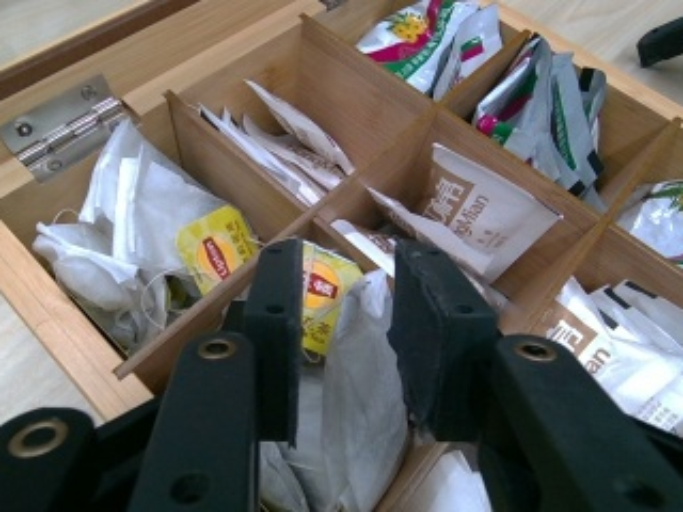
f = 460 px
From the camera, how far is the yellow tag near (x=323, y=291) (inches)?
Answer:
The depth of the yellow tag near (x=323, y=291) is 5.2 in.
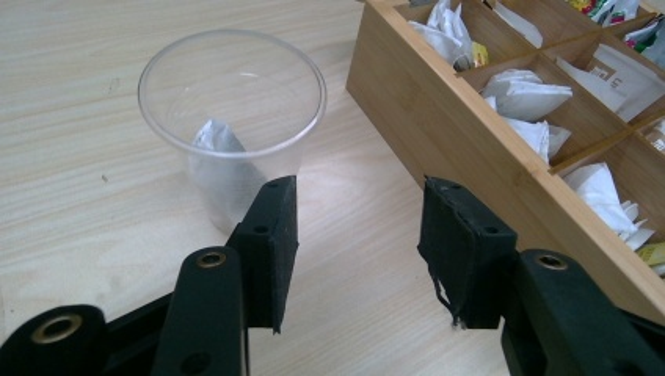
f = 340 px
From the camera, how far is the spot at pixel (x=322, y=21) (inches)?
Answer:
The depth of the spot at pixel (x=322, y=21) is 12.7 in.
